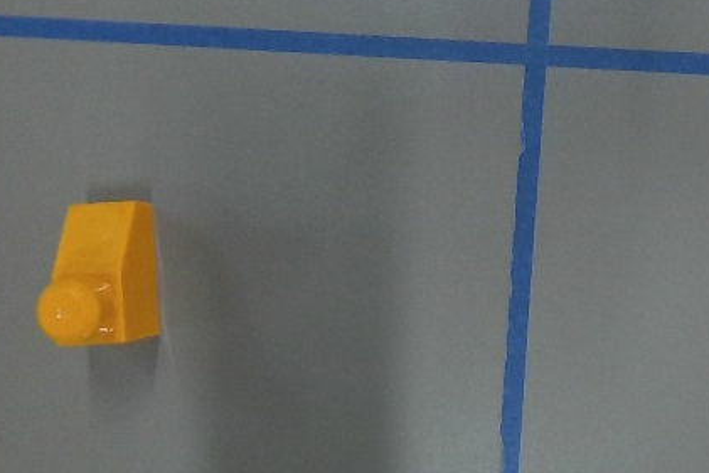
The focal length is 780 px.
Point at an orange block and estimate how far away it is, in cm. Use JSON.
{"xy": [101, 297], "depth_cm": 32.9}
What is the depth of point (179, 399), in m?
0.372
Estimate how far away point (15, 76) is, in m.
0.370
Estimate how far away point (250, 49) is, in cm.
36.7
